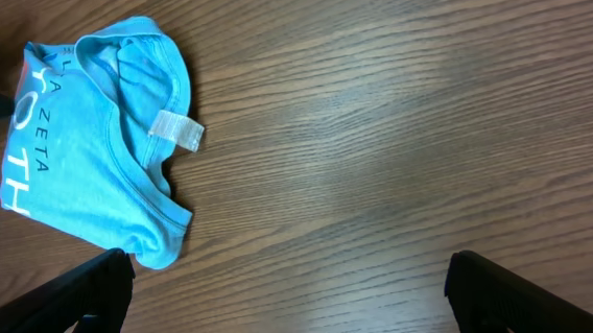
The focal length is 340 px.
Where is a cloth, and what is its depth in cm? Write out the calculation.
Pixel: (85, 183)
Endpoints: (95, 32), (95, 243)
Apparent size = 243 − 32 = 211 px
True size ≈ 19.4 cm
Distance = focal length × true size / apparent size = 340 × 19.4 / 211 = 31.3 cm
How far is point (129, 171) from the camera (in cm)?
30.4
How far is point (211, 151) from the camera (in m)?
0.338
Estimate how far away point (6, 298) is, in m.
0.399
